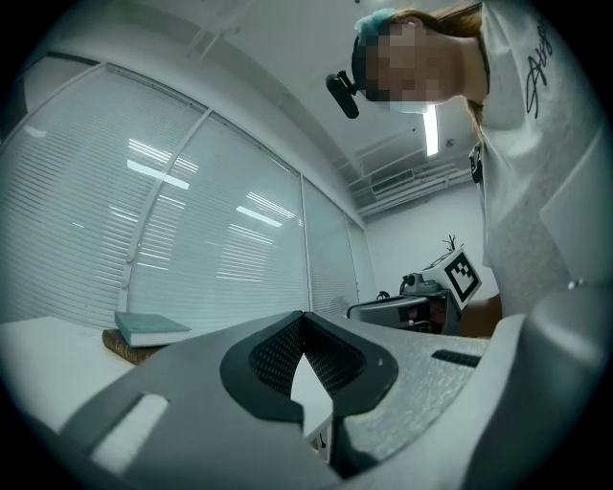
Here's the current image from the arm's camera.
[request] depth from camera for the point at (x=378, y=146)
[reply] 6.8 ft
[request] Determine whether the point at (x=314, y=282) is positioned at a distance of less than 9 ft from the camera. True or false?
[reply] true
[request] From where this photo was taken, how far away is the point at (x=322, y=290)?
[reply] 4.1 ft
[request] Does the point at (x=313, y=172) appear deeper in the image than the point at (x=405, y=151)? True or false?
[reply] false
